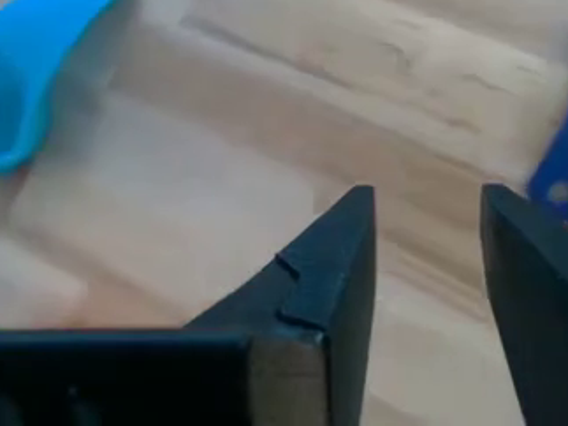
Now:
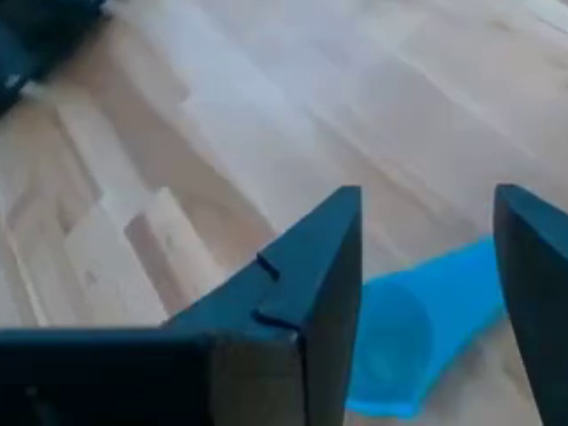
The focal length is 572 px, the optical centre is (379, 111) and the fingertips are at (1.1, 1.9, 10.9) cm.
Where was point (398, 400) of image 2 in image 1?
out of view
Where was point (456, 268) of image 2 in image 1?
[30, 7]
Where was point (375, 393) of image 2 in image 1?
out of view
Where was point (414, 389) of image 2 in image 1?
[14, 140]
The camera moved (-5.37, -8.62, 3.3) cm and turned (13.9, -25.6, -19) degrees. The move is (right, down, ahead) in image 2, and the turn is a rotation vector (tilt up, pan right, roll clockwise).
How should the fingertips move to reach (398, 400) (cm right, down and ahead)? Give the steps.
Match in image 1: out of view, so can't triangulate
Estimated depth ≈ 26.2 cm
Right of the camera = (x − centre x) × depth ÷ focal length = (398 − 379) × 26.2 ÷ 572 = 0.9 cm
Down from the camera = (y − centre y) × depth ÷ focal length = (400 − 111) × 26.2 ÷ 572 = 13.2 cm
Offset = (right, down, depth) − fingertips = (0.9, 13.2, 26.2) − (1.1, 1.9, 10.9) = (-0.2, 11.3, 15.3) cm
Between the fingers? no
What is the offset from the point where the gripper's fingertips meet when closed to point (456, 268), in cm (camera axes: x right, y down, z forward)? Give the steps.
Match in image 1: (30, 7)
Lens distortion: small
Corrected for the turn = (30, 7) rotated by (-13.9, 25.6, 19) degrees = (344, 99)
Disparity in y = 99 − 268 = -169 px
Pixels from centre = 99 − 111 = -12 px
Depth = (focal length × move down − pixels from centre × move ahead) ÷ disparity = (572 × (-8.62) − (-12) × 3.3) ÷ (-169) = (-4930.64 − (-39.6)) ÷ (-169) = -4891.04 ÷ (-169) = 28.9 cm
Right of the camera = (x − centre x) × depth ÷ focal length = (456 − 379) × 28.9 ÷ 572 = 3.9 cm
Down from the camera = (y − centre y) × depth ÷ focal length = (268 − 111) × 28.9 ÷ 572 = 7.9 cm
Offset = (right, down, depth) − fingertips = (3.9, 7.9, 28.9) − (1.1, 1.9, 10.9) = (2.8, 6.0, 18.0) cm
Between the fingers? no
